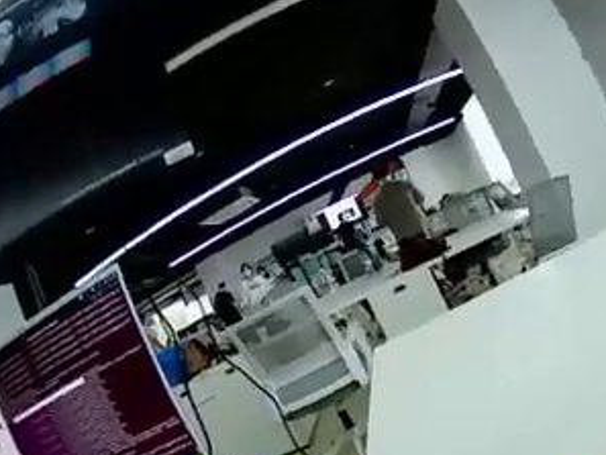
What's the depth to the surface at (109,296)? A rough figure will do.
0.4 m
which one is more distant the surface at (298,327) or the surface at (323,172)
The surface at (323,172)
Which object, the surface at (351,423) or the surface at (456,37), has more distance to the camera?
The surface at (456,37)
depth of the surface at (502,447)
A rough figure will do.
0.4 m
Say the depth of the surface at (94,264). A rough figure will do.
4.7 m
